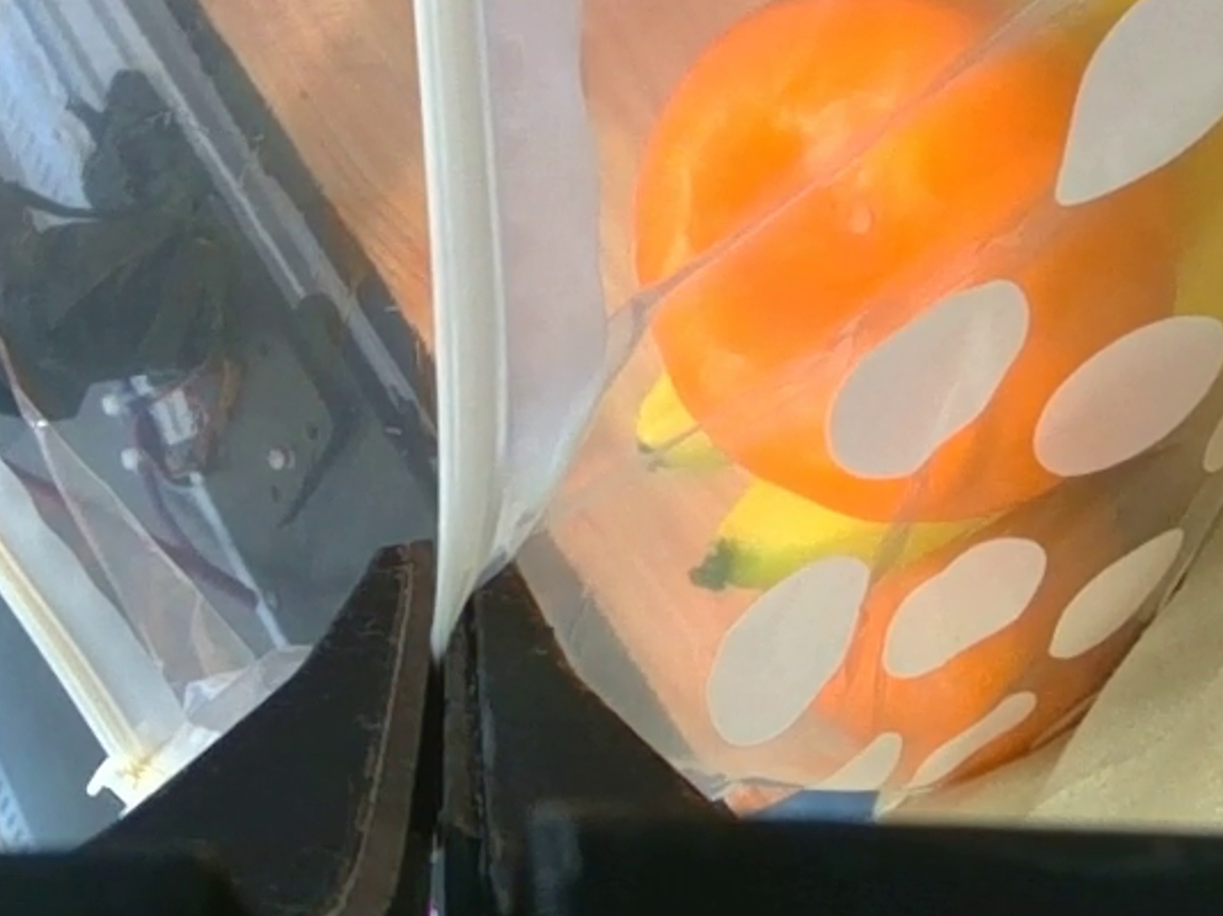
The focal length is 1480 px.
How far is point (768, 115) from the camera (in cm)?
17.9
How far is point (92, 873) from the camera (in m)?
0.034
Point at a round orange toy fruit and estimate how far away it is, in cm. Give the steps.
Position in the image: (878, 275)
Opposite edges: (748, 471), (1023, 35)
Span in the image = sqrt((1023 - 748)^2 + (471 - 35)^2) = 515 px
True span: about 6.2 cm
Distance = focal length * true span / span in the image = 1480 * 6.2 / 515 = 17.8 cm
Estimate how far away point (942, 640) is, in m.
0.218
